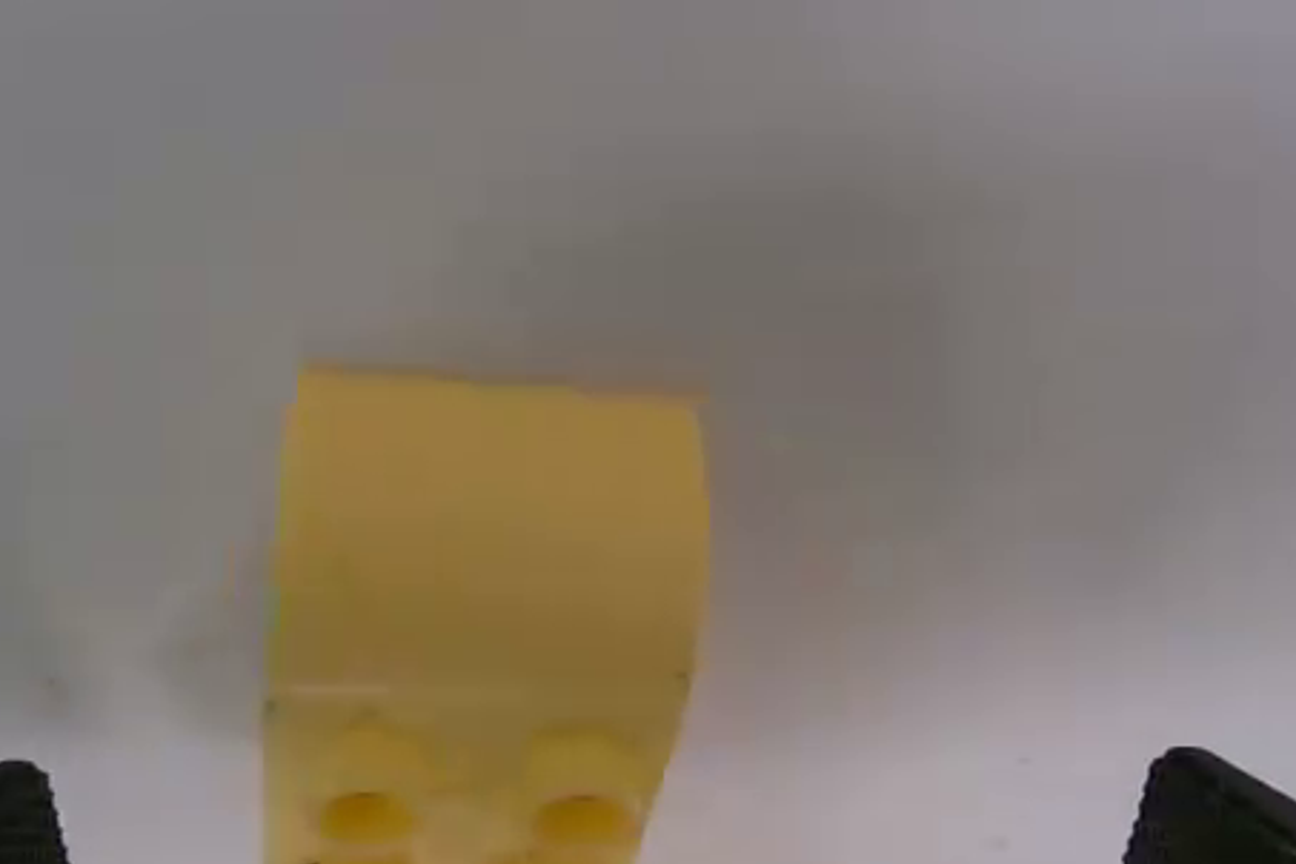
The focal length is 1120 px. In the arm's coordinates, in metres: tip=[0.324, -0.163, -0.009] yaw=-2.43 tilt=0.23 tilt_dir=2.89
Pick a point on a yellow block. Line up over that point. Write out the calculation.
Yellow block: pixel (493, 545)
Going straight down, the gripper lands at: (602, 819)
Gap right in the picture ≈ -0.008 m
Gap up in the picture ≈ 0.026 m
Picture right, in the arm's axes = (cos(yaw), sin(yaw)) = (cos(-2.43), sin(-2.43)) = (-0.757, -0.653)
Picture up, in the arm's axes = (-sin(yaw), cos(yaw)) = (0.653, -0.757)
Move = gap right · picture right + gap up · picture up = -0.008 · (-0.757, -0.653) + 0.026 · (0.653, -0.757) = (0.023, -0.014) m
New position = tip + move = (0.324, -0.163) + (0.023, -0.014) = (0.347, -0.177) m
Distance to move = √(0.023² + (-0.014)²) = 0.027 m
Already lined up (within 0.02 m)? 0.027 ≥ 0.02, so no
